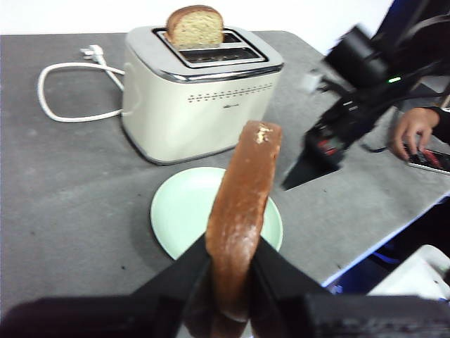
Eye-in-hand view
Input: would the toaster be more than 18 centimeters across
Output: yep
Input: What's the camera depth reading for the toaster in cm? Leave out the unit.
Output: 45.0
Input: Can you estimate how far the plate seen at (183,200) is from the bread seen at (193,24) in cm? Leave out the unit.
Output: 27.1
